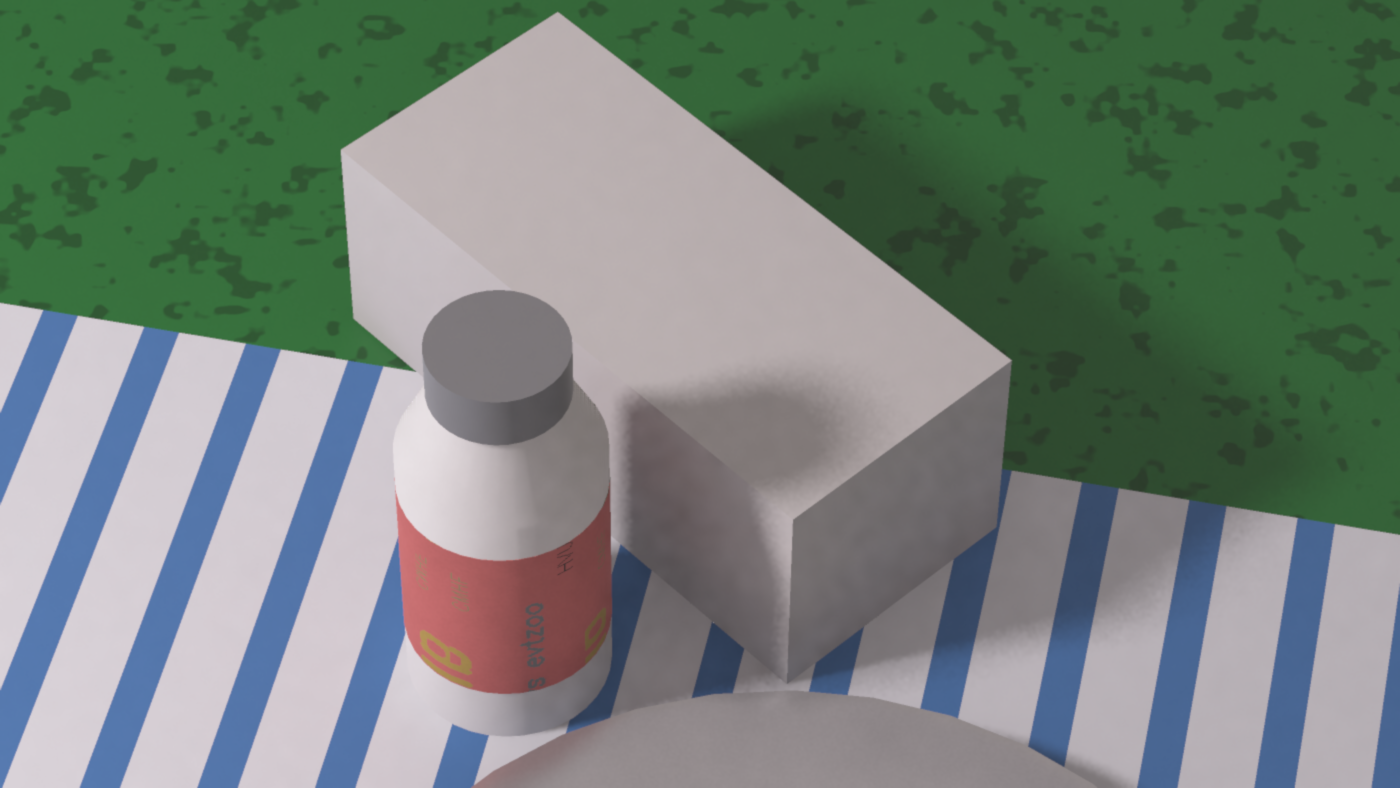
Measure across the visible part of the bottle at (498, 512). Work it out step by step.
Real size ≈ 4.4 cm
Opposite edges: (397, 515), (610, 510)
Apparent size = √((610 − 397)² + (515 − 510)²) = 213 px
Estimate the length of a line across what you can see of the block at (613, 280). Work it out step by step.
Real size ≈ 15.7 cm
Opposite edges: (408, 107), (947, 563)
Apparent size = √((947 − 408)² + (563 − 107)²) = 706 px
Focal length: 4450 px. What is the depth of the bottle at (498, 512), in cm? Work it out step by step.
Distance = focal length × real size ÷ apparent size = 4450 × 4.4 ÷ 213 = 91.9 cm
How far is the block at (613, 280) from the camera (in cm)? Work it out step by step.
Distance = focal length × real size ÷ apparent size = 4450 × 15.7 ÷ 706 = 99.0 cm
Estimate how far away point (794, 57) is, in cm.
108.2
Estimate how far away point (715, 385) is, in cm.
93.8
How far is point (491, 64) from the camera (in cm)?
100.0
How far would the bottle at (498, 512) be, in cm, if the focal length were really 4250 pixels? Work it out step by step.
Distance = focal length × real size ÷ apparent size = 4250 × 4.4 ÷ 213 = 87.8 cm
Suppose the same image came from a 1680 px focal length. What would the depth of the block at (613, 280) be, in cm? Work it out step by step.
Distance = focal length × real size ÷ apparent size = 1680 × 15.7 ÷ 706 = 37.4 cm
